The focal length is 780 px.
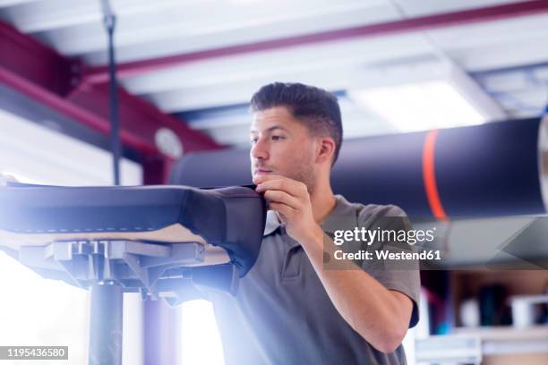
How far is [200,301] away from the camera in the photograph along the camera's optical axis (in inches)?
142

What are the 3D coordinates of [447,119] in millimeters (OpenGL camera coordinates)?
(676, 246, -3025)

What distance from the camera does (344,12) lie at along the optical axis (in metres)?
2.67

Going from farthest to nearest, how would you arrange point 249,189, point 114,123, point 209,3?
1. point 209,3
2. point 114,123
3. point 249,189

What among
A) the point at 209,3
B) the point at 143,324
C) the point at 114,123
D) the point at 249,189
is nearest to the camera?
the point at 249,189

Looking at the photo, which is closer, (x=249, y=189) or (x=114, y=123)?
(x=249, y=189)

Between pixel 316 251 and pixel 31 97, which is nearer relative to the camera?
pixel 316 251

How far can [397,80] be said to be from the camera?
2.77 m

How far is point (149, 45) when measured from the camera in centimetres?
289

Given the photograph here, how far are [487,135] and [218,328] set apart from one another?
111 cm

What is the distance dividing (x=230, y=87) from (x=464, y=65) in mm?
973

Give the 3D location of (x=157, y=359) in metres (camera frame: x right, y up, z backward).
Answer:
(-0.51, -0.78, -3.42)

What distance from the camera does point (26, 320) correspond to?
2439 millimetres

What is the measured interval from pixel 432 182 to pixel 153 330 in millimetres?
1692

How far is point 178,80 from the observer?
10.4 feet

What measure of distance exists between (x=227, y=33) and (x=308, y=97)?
1298 mm

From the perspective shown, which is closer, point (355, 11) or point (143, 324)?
point (355, 11)

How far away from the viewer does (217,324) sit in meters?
1.45

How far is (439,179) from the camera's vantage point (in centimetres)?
222

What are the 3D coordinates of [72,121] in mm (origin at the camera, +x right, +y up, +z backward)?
(-791, 240, -3039)

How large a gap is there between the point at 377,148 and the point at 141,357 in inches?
64.4

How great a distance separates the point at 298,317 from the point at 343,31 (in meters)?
1.52

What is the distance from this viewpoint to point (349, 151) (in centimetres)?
234
